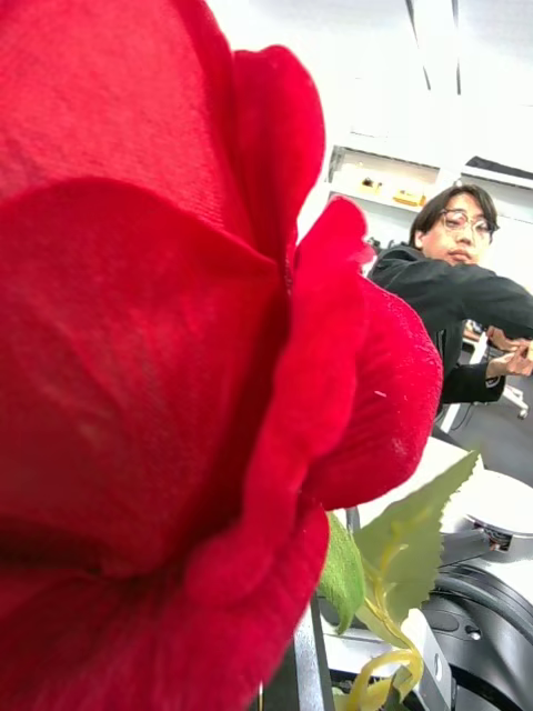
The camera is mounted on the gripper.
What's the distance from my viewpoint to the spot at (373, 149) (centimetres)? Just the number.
489.8

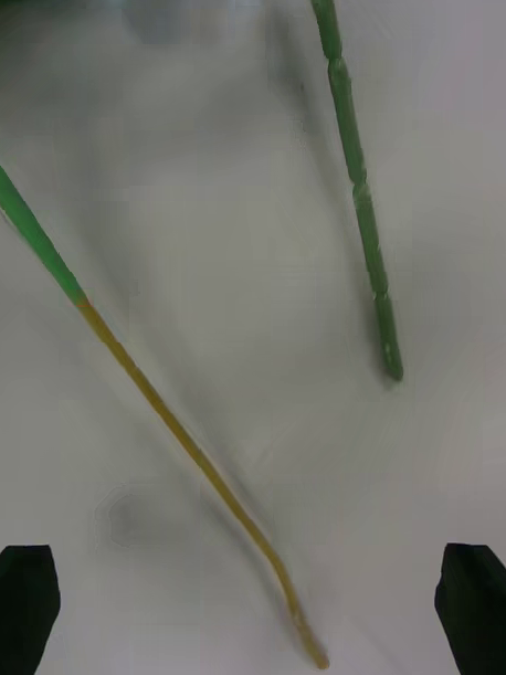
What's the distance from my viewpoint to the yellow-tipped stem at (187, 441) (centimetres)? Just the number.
13.4

